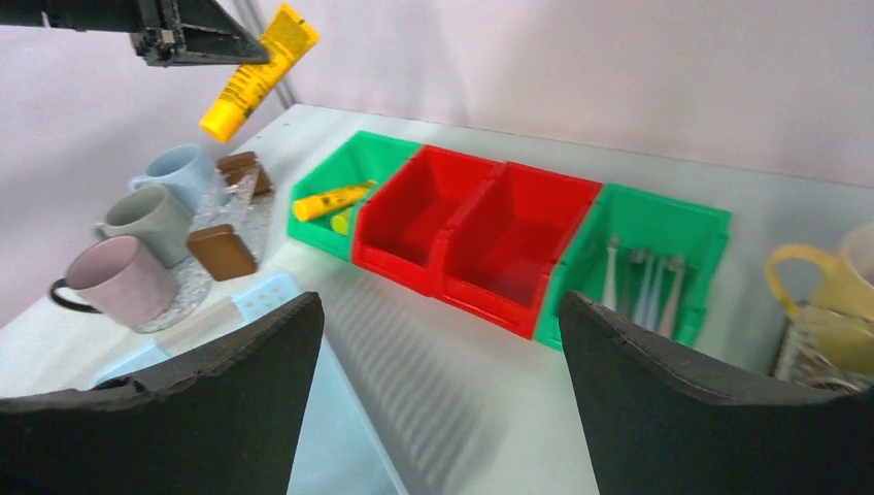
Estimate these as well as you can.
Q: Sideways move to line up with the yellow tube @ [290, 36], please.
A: left: 15 centimetres
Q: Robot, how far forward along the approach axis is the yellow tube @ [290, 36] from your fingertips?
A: about 35 centimetres
